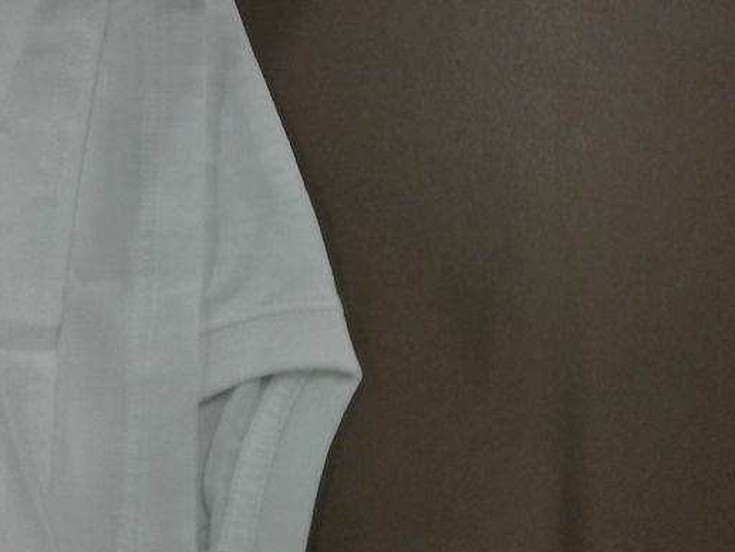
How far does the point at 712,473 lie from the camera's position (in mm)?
222

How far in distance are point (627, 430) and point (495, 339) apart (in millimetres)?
54

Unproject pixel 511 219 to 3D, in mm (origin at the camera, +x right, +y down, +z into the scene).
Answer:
(52, -20, 236)

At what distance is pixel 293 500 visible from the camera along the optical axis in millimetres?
222

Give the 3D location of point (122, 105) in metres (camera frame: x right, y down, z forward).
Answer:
(-0.091, -0.063, 0.244)

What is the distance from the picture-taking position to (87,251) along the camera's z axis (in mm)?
237

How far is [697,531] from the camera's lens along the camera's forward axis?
0.720 feet

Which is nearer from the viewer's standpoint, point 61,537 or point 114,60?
point 61,537

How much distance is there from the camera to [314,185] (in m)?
0.239

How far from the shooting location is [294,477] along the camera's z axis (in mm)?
223

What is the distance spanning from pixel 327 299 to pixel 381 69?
90 mm

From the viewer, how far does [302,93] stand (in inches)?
9.61

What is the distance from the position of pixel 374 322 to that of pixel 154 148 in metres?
0.102

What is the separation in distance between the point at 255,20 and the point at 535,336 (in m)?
0.157

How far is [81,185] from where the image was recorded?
241 mm

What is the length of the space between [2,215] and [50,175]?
0.073 feet

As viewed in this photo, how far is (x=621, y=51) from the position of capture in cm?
24.5

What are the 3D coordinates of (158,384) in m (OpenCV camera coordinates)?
(-0.071, 0.037, 0.225)

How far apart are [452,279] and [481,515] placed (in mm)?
80

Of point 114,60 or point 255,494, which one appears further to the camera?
point 114,60
